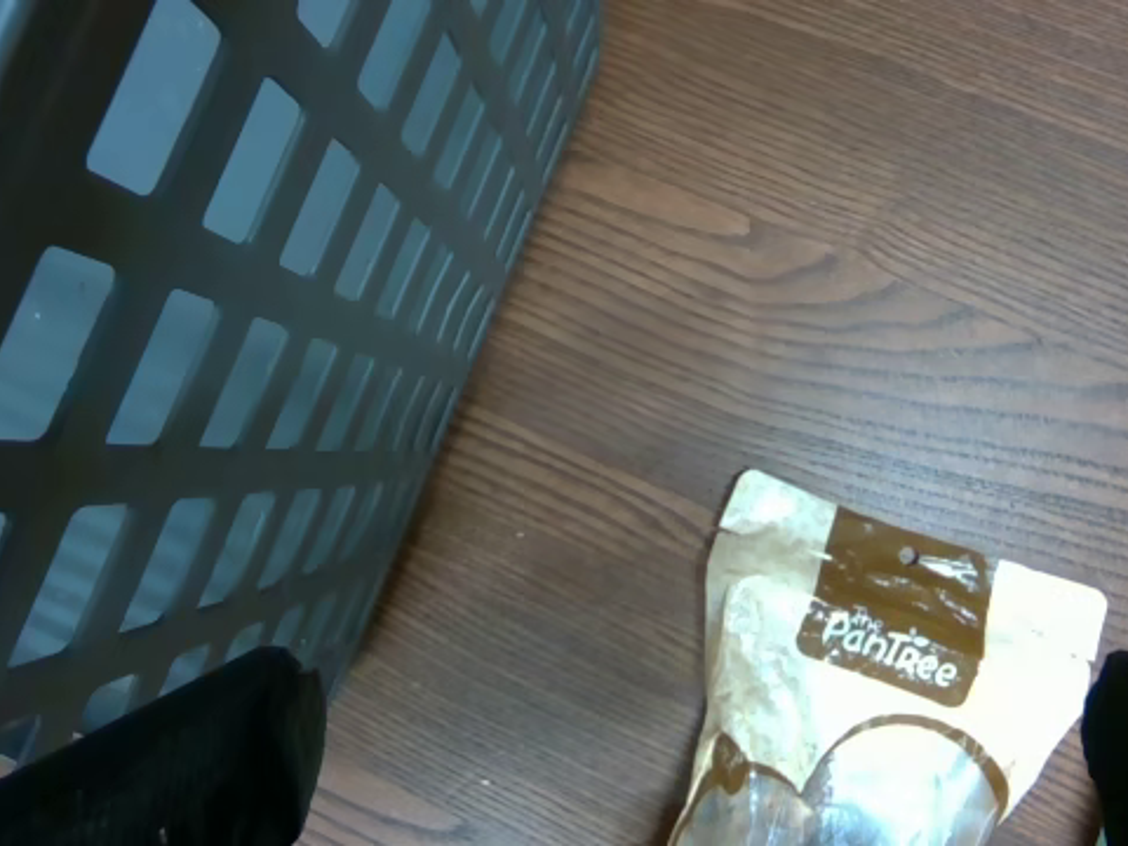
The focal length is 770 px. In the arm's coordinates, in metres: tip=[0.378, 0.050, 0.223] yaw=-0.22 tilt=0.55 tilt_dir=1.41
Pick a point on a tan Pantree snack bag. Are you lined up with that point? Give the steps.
Tan Pantree snack bag: at (901, 654)
Going straight down, the gripper lands at: (694, 557)
Error right in the image ~ 0.082 m
Error up in the image ~ -0.035 m
Image right, in the arm's axes = (cos(yaw), sin(yaw)) = (cos(-0.22), sin(-0.22)) = (0.976, -0.218)
Image up, in the arm's axes = (-sin(yaw), cos(yaw)) = (0.218, 0.976)
Move = error right * image right + error up * image up = 0.082 * (0.976, -0.218) + (-0.035) * (0.218, 0.976) = (0.072, -0.052) m
New position = tip + move = (0.378, 0.050) + (0.072, -0.052) = (0.450, -0.002) m
Length of the move = sqrt(0.072**2 + (-0.052)**2) = 0.089 m
Lined up (within 0.02 m)? 0.089 >= 0.02, so no
